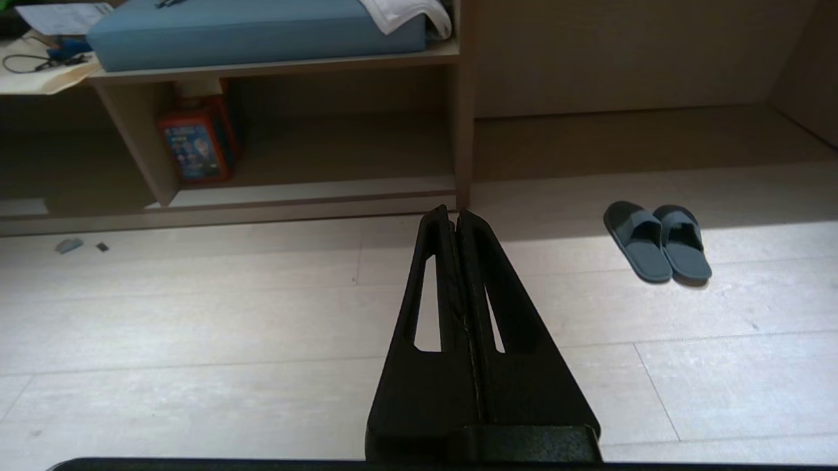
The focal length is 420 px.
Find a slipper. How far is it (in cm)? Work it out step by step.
Pixel: (632, 224)
Edge pixels: (624, 252), (661, 228)
Size in the image = √((661 − 624)² + (252 − 228)²) = 44 px
True size ≈ 10.5 cm
Distance = focal length × true size / size in the image = 420 × 10.5 / 44 = 100.2 cm
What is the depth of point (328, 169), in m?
1.220
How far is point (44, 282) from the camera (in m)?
1.030
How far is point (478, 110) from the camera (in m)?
1.524
